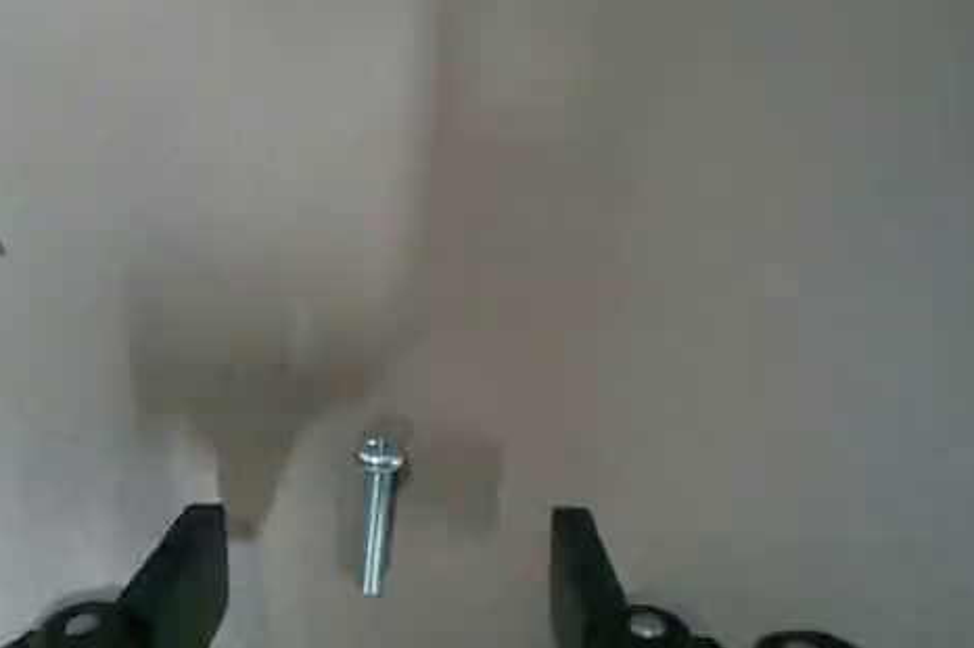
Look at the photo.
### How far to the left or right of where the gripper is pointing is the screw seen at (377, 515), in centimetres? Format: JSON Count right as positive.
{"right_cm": -0.3}

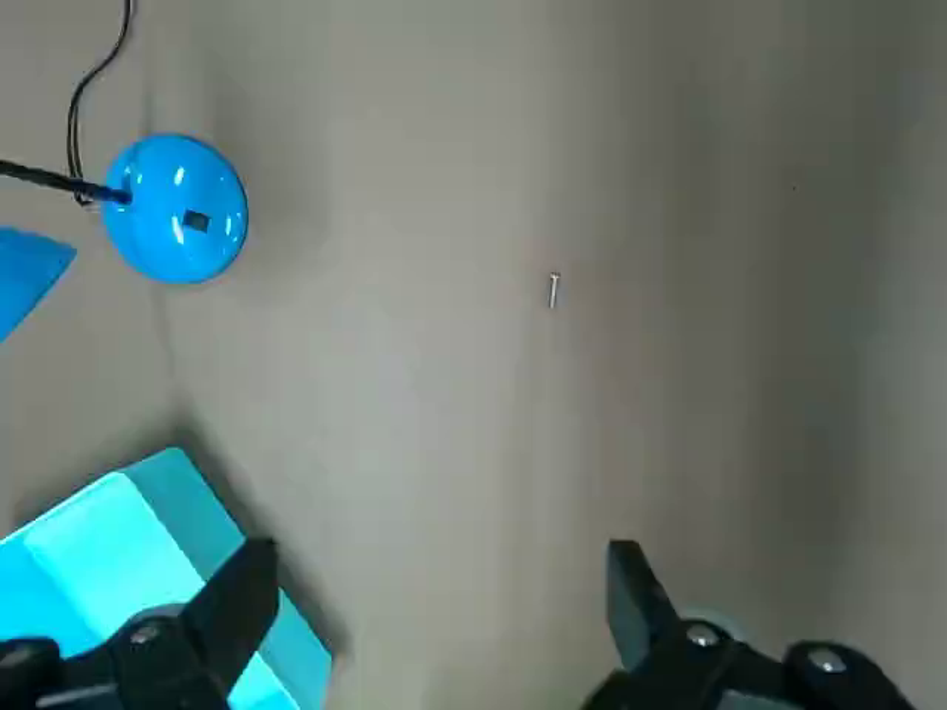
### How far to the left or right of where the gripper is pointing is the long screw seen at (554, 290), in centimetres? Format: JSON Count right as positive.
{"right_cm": 7.8}

